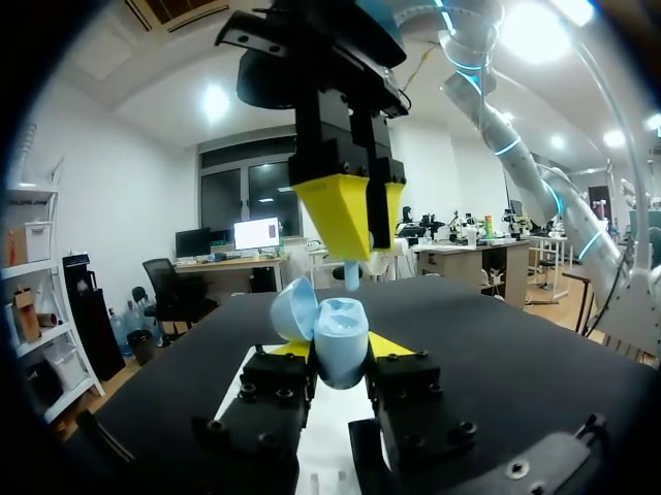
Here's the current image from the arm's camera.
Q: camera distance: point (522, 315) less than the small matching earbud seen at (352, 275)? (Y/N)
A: N
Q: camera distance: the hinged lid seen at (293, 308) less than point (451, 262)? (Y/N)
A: Y
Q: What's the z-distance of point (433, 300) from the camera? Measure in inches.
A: 18.0 in
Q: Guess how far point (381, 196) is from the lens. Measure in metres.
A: 0.104 m
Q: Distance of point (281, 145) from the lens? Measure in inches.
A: 105.1 in
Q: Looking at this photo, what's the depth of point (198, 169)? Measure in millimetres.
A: 2623 mm
